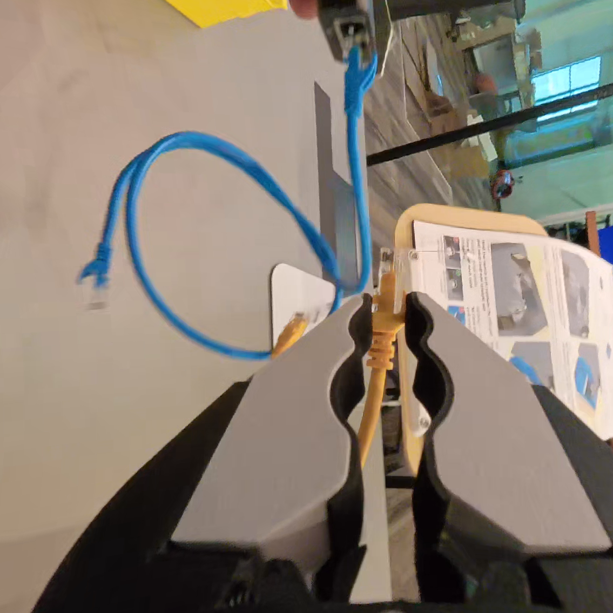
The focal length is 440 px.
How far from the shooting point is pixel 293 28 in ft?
2.33

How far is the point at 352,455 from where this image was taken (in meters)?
0.07

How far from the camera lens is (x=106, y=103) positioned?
16.46 inches

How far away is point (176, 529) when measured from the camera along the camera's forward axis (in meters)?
0.07

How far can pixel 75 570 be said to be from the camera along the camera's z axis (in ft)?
0.21

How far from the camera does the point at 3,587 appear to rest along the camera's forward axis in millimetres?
291

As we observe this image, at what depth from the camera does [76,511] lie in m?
0.33
